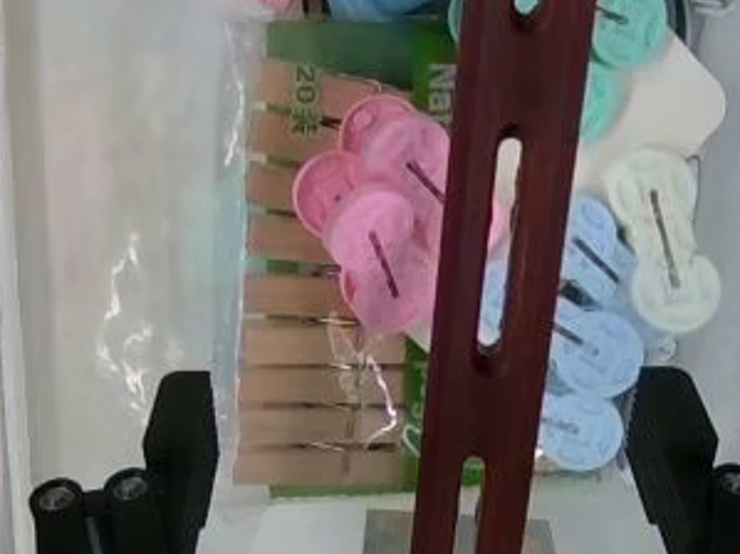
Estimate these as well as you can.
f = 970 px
Operator: Is the spot at pixel (572, 251) more remote from the camera than the spot at pixel (575, 498)? Write 1 for yes and 0 for no.
Robot: 0
Operator: The spot at pixel (572, 251) from the spot at pixel (211, 8), distance? Answer in a sentence.
Robot: The estimated distance from the spot at pixel (211, 8) to the spot at pixel (572, 251) is 13.8 cm.
Operator: How far is the spot at pixel (211, 8) from me, looking through this camera? Answer in a sentence.
Robot: From where the picture was taken, the spot at pixel (211, 8) is about 31.4 cm away.
Operator: From where this photo was taken, how far away is the spot at pixel (280, 374)? Answer in a sentence.
Robot: From the viewpoint of this photo, the spot at pixel (280, 374) is 30.6 cm away.
Operator: The spot at pixel (592, 337) is how far from the camera? Answer in a sentence.
Robot: From the lens, the spot at pixel (592, 337) is about 28.6 cm away.
Operator: the depth at the spot at pixel (570, 352)? Answer in a sentence.
Robot: The camera is separated from the spot at pixel (570, 352) by 28.7 cm.
